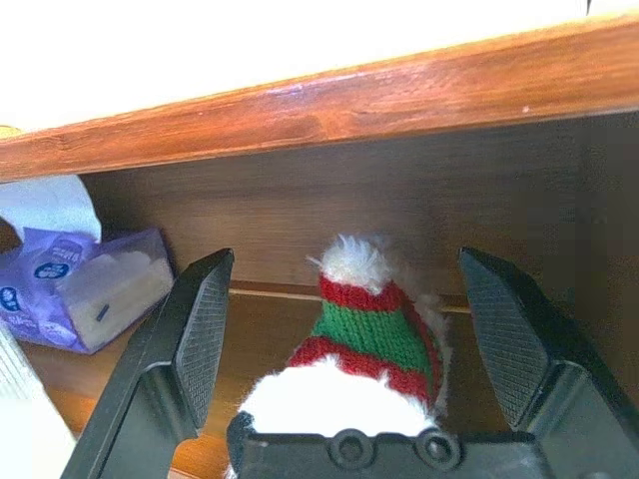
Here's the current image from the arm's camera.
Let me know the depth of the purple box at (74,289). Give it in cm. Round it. I'd say 30 cm.
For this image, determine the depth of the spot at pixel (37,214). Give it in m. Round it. Its depth is about 0.33 m.
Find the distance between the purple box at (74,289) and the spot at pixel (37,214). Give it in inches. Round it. Approximately 3 in.
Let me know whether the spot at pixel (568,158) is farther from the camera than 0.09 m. Yes
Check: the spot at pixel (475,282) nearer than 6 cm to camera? No
